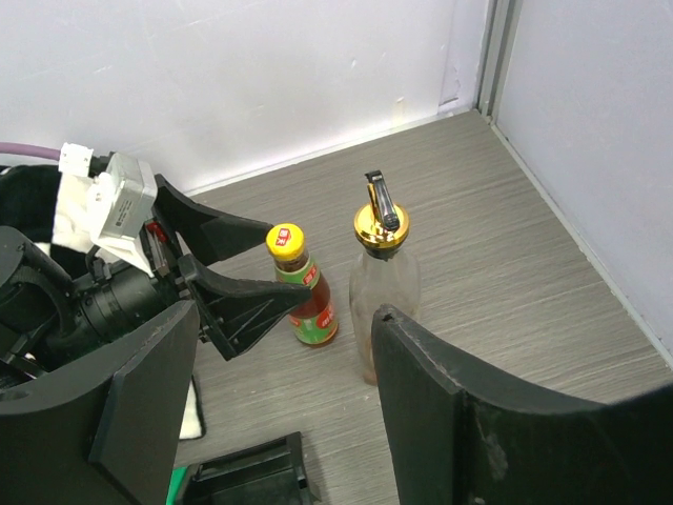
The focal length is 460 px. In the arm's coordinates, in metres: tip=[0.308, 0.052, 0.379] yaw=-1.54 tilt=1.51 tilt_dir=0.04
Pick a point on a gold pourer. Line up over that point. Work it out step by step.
Gold pourer: at (380, 218)
Where the gripper would land: (367, 494)
Gap right in the image ≈ 0.040 m
Gap up in the image ≈ 0.104 m
Image right, in the arm's axes = (cos(yaw), sin(yaw)) = (cos(-1.54), sin(-1.54)) = (0.031, -1.000)
Image up, in the arm's axes = (-sin(yaw), cos(yaw)) = (1.000, 0.031)
Move = gap right · image right + gap up · image up = 0.040 · (0.031, -1.000) + 0.104 · (1.000, 0.031) = (0.105, -0.037) m
New position = tip + move = (0.308, 0.052) + (0.105, -0.037) = (0.413, 0.015) m
Distance to move = √(0.105² + (-0.037)²) = 0.111 m
Lined up before the move (within 0.02 m)? 0.111 ≥ 0.02, so no
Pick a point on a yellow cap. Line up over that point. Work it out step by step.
Yellow cap: at (284, 241)
Where the gripper would land: (367, 494)
Gap right in the image ≈ -0.038 m
Gap up in the image ≈ 0.166 m
Image right, in the arm's axes = (cos(yaw), sin(yaw)) = (cos(-1.54), sin(-1.54)) = (0.031, -1.000)
Image up, in the arm's axes = (-sin(yaw), cos(yaw)) = (1.000, 0.031)
Move = gap right · image right + gap up · image up = -0.038 · (0.031, -1.000) + 0.166 · (1.000, 0.031) = (0.165, 0.043) m
New position = tip + move = (0.308, 0.052) + (0.165, 0.043) = (0.473, 0.095) m
Distance to move = √(0.165² + 0.043²) = 0.171 m
Lined up before the move (within 0.02 m)? 0.171 ≥ 0.02, so no
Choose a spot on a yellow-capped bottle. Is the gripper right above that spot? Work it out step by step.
Yellow-capped bottle: at (312, 318)
Where the gripper would land: (367, 494)
Gap right in the image ≈ -0.033 m
Gap up in the image ≈ 0.151 m
Image right, in the arm's axes = (cos(yaw), sin(yaw)) = (cos(-1.54), sin(-1.54)) = (0.031, -1.000)
Image up, in the arm's axes = (-sin(yaw), cos(yaw)) = (1.000, 0.031)
Move = gap right · image right + gap up · image up = -0.033 · (0.031, -1.000) + 0.151 · (1.000, 0.031) = (0.150, 0.038) m
New position = tip + move = (0.308, 0.052) + (0.150, 0.038) = (0.458, 0.090) m
Distance to move = √(0.150² + 0.038²) = 0.155 m
Lined up (within 0.02 m)? 0.155 ≥ 0.02, so no
